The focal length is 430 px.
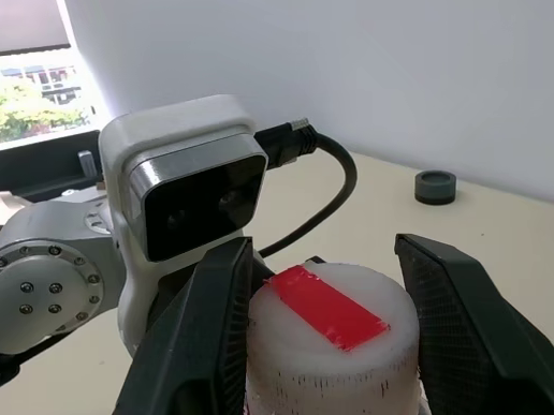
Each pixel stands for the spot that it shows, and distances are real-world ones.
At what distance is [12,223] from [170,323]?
0.209m

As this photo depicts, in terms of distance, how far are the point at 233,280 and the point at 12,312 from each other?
0.200 metres

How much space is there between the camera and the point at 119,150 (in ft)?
0.414

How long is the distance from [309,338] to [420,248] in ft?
0.099

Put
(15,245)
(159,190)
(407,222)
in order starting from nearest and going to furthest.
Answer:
1. (159,190)
2. (15,245)
3. (407,222)

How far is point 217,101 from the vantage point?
0.470 ft

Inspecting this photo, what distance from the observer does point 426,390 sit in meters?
0.080

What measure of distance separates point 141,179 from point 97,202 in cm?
14.4

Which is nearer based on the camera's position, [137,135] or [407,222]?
[137,135]

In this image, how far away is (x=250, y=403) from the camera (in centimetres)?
9.5

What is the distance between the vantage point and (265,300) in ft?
0.310

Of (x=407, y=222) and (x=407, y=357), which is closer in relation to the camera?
(x=407, y=357)

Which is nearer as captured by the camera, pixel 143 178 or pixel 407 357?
pixel 407 357

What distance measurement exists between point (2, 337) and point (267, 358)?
20.8 cm

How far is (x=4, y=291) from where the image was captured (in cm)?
21.5

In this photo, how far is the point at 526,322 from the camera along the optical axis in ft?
0.212

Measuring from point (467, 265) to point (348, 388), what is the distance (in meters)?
0.031

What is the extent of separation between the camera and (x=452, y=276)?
0.241ft

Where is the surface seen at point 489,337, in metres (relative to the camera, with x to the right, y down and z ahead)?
(0.031, 0.019, 0.061)

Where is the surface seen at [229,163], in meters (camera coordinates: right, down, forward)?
(-0.015, -0.014, 0.131)

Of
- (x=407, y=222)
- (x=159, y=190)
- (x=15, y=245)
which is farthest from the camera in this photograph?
(x=407, y=222)

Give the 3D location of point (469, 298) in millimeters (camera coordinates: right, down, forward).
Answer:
(31, 15, 68)

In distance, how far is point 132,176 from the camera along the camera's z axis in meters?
0.127
